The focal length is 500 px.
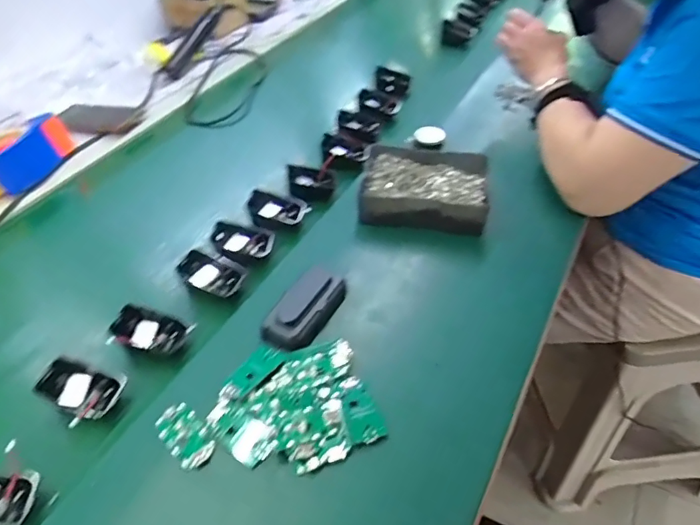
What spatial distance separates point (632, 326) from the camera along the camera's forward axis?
76.2 cm

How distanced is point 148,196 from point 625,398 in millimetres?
887

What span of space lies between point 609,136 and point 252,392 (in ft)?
1.63

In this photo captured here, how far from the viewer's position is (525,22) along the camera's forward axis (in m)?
0.75

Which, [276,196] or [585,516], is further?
[585,516]

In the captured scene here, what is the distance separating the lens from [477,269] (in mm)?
600

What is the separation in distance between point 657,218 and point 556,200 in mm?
146

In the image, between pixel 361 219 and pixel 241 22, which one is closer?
pixel 361 219

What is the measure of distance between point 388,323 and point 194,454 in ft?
0.74

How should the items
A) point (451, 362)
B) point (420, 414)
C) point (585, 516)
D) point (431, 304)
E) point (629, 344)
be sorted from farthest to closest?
point (585, 516)
point (629, 344)
point (431, 304)
point (451, 362)
point (420, 414)

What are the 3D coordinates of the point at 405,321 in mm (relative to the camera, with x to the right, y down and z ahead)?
(59, 63, 530)

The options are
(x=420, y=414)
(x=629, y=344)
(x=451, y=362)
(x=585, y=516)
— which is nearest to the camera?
(x=420, y=414)

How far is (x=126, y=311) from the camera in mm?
506

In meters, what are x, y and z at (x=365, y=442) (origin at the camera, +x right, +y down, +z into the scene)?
(0.013, 0.154, 0.424)

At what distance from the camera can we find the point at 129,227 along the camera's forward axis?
2.872 ft

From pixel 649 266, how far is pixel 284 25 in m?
0.98

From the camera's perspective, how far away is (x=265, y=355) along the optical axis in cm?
49.8

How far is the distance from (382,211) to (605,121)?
28.2 cm

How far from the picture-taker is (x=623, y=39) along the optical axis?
0.87 metres

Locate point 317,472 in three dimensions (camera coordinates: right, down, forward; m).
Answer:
(-0.027, 0.175, 0.410)

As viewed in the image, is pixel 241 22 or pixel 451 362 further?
pixel 241 22

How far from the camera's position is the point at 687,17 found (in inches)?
21.28

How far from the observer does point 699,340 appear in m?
0.77
